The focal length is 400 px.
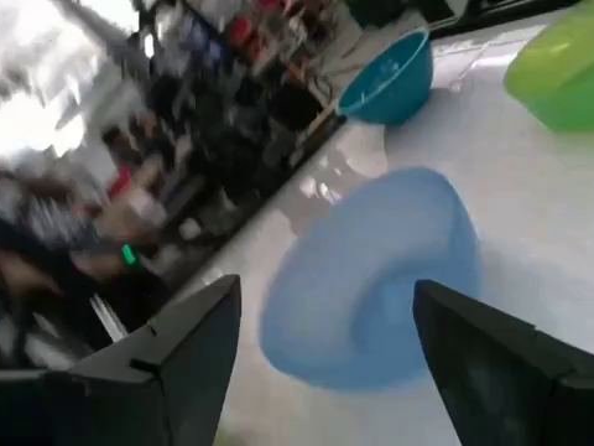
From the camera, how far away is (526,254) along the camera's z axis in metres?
0.254

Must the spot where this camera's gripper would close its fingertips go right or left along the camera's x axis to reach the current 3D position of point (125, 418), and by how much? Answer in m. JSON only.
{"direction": "left", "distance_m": 0.029}

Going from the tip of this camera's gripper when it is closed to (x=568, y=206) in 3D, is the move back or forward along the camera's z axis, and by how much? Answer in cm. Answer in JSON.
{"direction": "forward", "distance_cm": 14.6}

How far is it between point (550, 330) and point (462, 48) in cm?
43.5

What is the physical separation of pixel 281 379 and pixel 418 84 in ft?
1.240

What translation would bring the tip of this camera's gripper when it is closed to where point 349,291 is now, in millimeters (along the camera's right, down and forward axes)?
(36, 40, 236)

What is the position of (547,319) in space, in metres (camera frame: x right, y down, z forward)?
(0.136, 0.052, 0.218)

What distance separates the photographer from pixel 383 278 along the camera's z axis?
34.0 centimetres

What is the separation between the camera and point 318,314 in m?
0.330

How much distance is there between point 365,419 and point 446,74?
1.428ft

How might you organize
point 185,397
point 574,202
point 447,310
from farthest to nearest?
point 574,202 → point 447,310 → point 185,397

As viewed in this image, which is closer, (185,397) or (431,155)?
(185,397)

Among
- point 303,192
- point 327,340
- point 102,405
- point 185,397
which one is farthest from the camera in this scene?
point 303,192

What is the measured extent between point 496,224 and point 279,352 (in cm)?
18.1

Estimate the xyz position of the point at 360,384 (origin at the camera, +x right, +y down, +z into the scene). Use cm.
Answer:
(4.3, 10.8, 26.8)

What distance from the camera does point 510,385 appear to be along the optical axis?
2.63 inches

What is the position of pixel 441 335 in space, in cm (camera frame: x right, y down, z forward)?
(3.2, 2.5, 8.9)

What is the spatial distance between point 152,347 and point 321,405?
0.269 metres

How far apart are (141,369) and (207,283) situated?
646 mm

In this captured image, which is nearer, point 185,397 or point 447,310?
point 185,397

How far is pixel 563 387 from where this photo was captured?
2.21 inches

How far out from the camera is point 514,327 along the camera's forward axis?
0.075 metres

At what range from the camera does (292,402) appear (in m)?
0.332

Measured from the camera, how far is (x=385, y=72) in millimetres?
597

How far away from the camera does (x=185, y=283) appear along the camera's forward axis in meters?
0.768

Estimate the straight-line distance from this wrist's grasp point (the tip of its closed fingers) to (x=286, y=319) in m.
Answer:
0.216
